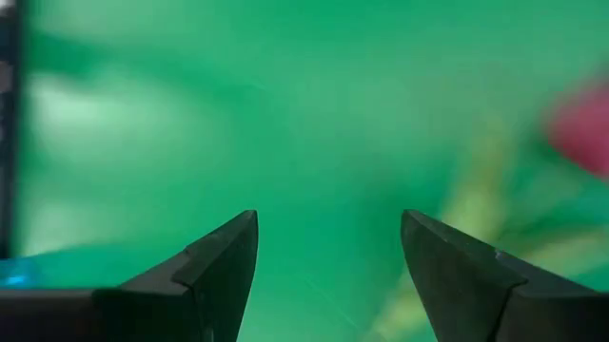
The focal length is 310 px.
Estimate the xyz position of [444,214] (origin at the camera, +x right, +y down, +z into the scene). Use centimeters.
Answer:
(6.9, 2.2, 15.0)

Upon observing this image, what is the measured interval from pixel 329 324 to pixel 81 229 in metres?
0.307

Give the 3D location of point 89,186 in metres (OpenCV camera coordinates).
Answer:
(-0.230, 0.020, 0.331)

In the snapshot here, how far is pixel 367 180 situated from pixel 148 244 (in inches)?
8.28

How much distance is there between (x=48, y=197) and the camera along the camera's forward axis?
0.386m

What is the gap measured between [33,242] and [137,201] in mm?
224

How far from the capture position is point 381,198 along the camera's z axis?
0.547 feet

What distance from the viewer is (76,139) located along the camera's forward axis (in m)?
0.348

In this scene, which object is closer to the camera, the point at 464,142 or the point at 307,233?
the point at 464,142

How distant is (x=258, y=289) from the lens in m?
0.209

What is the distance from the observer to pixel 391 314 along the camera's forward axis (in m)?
0.163

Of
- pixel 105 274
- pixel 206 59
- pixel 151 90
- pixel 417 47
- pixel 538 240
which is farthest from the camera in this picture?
pixel 105 274

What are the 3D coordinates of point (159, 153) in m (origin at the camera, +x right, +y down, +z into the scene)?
(-0.124, -0.013, 0.267)

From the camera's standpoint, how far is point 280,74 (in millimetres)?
202

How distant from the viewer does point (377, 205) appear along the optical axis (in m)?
0.168

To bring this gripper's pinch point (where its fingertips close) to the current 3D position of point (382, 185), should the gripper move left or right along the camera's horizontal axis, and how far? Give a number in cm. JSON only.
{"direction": "right", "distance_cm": 3.2}

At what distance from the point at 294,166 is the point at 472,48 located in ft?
0.372

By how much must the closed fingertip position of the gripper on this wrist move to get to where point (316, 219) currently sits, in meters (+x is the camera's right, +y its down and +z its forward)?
(-0.003, 0.013, 0.078)

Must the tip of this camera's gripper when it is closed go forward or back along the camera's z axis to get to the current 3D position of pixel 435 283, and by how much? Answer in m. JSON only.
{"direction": "back", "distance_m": 0.024}

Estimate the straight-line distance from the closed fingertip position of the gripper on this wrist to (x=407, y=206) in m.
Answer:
0.066

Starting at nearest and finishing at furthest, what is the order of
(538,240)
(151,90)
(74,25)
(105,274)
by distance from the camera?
(538,240) < (151,90) < (105,274) < (74,25)

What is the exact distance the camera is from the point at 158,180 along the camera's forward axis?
0.268m

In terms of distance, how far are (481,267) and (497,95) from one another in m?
0.104

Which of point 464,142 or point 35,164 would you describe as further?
point 35,164

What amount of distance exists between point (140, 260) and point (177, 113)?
5.49 inches

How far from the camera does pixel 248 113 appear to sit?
0.707 feet
